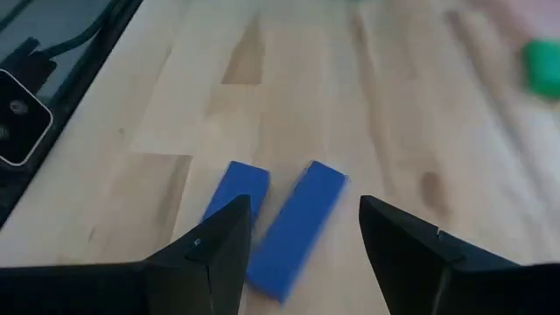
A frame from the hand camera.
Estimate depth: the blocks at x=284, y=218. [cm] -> about 14.8 centimeters
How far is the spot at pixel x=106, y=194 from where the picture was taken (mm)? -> about 170 millimeters
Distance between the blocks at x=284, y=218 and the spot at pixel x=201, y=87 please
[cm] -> about 13.3 centimeters
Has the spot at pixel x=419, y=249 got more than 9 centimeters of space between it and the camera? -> no
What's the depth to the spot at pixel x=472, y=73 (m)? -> about 0.242 meters
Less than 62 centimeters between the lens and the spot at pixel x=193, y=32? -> yes
